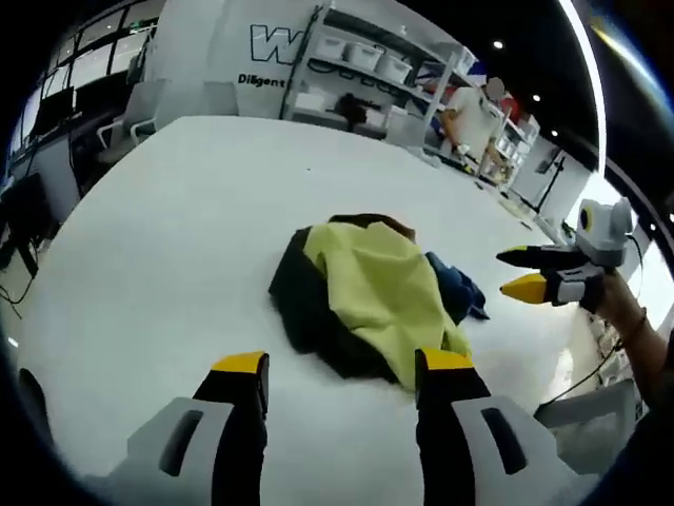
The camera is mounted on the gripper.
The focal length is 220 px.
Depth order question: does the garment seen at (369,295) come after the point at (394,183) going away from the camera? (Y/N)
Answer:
N
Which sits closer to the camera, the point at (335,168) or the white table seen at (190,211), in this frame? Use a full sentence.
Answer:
Weighing the point at (335,168) against the white table seen at (190,211) for camera distance, the nearer is the white table seen at (190,211).
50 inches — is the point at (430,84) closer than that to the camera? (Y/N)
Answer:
N
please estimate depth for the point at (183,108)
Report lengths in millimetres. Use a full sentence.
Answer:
Along the camera's viewing axis, the point at (183,108) is 1257 millimetres out.
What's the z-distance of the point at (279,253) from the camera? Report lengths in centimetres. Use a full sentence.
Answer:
The range from the camera to the point at (279,253) is 26 centimetres.
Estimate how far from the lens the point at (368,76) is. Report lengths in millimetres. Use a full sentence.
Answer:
In camera coordinates, the point at (368,76) has a depth of 2007 millimetres.
